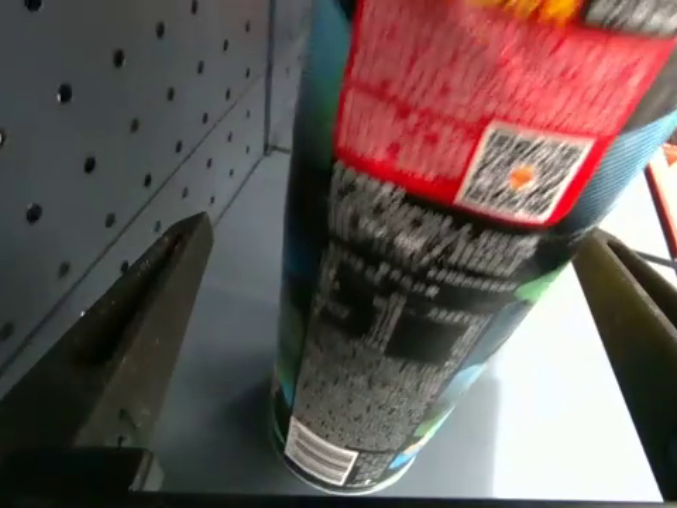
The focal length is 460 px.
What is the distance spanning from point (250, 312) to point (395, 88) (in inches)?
6.93

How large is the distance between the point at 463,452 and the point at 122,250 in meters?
0.158

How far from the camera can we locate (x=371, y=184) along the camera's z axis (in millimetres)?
73

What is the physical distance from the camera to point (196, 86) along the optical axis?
19.4 centimetres

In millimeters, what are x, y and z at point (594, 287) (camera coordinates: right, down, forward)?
(61, 8, 109)

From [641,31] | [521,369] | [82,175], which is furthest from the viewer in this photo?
[521,369]

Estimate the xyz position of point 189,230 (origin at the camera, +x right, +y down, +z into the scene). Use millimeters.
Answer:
(-36, -6, 115)

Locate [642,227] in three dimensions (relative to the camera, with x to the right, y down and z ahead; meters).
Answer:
(0.213, -0.018, 0.316)

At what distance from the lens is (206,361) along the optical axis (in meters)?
0.200

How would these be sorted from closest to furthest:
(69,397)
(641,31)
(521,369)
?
(641,31) < (69,397) < (521,369)

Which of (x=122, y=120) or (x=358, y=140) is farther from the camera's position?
(x=122, y=120)

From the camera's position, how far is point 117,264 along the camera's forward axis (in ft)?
0.572

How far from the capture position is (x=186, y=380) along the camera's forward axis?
193mm

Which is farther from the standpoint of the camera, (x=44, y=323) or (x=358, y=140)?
(x=44, y=323)

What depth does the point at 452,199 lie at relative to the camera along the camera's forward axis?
0.225ft

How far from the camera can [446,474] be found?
0.182 meters

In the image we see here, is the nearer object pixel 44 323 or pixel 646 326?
pixel 646 326

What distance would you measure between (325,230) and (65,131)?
0.089 metres

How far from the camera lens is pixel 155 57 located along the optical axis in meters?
0.159

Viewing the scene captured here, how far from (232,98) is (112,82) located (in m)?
0.097

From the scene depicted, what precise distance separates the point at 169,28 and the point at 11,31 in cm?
6.7

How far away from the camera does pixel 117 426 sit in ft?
0.259
